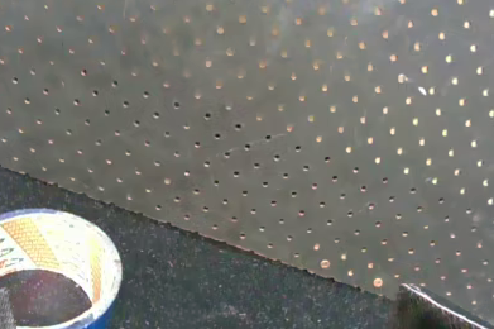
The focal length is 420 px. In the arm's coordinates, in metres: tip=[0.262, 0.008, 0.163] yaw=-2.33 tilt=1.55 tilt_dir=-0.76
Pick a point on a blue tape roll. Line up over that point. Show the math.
Blue tape roll: pixel (36, 279)
Spot straight below the gripper: below the picture
Error right in the picture ≈ -0.069 m
Error up in the picture ≈ 0.128 m
Picture right, in the arm's axes = (cos(yaw), sin(yaw)) = (cos(-2.33), sin(-2.33)) = (-0.688, -0.725)
Picture up, in the arm's axes = (-sin(yaw), cos(yaw)) = (0.725, -0.688)
Move = error right · picture right + error up · picture up = -0.069 · (-0.688, -0.725) + 0.128 · (0.725, -0.688) = (0.140, -0.038) m
New position = tip + move = (0.262, 0.008) + (0.140, -0.038) = (0.402, -0.030) m
Length of the move = √(0.140² + (-0.038)²) = 0.145 m
Lined up before the move (within 0.02 m)? 0.145 ≥ 0.02, so no
